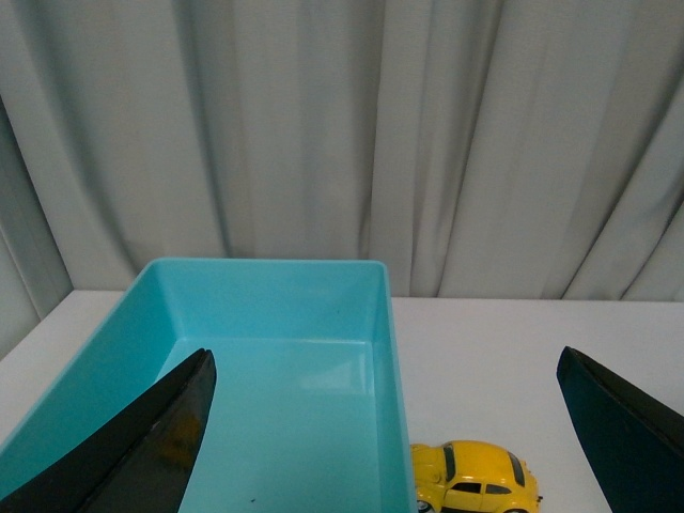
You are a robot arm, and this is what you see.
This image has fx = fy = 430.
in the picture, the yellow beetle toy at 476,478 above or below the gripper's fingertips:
below
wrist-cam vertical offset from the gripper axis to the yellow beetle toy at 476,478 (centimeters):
21.2 down
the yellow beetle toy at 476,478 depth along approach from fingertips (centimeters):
10.5
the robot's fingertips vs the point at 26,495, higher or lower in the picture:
higher
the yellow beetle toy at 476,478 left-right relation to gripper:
right
